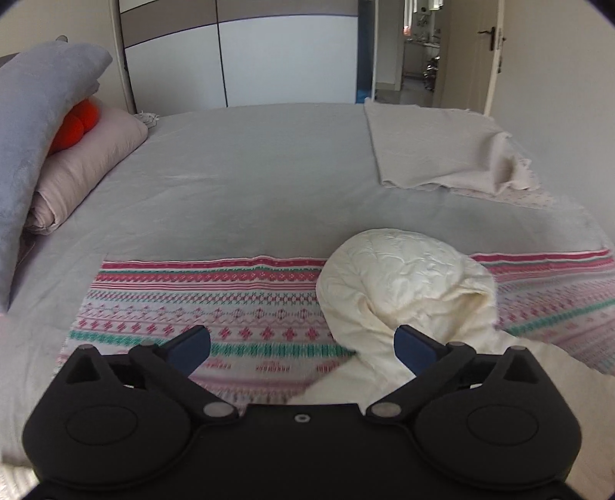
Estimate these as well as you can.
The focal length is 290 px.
Operator: How far is the surface at x=206, y=325 from me, looking through this camera? Answer in a sentence.
Robot: From where the picture was taken, the surface at x=206, y=325 is about 35.7 centimetres away.
Operator: How far off is the surface at x=336, y=217 from whoever took this picture? Answer in a sentence.
Robot: The estimated depth of the surface at x=336, y=217 from the camera is 50.4 centimetres.
Operator: Depth estimate for the surface at x=427, y=54, please. Answer in a sentence.
Robot: Judging by eye, the surface at x=427, y=54 is 320.2 centimetres from the camera.
Operator: Depth estimate for the surface at x=454, y=322, please. Answer in a sentence.
Robot: Relative to the camera, the surface at x=454, y=322 sits at a depth of 31.8 centimetres.
Operator: If I'm looking through this camera, how far away is the surface at x=309, y=205? Answer in a sentence.
Robot: Measured from the camera, the surface at x=309, y=205 is 53.5 centimetres away.
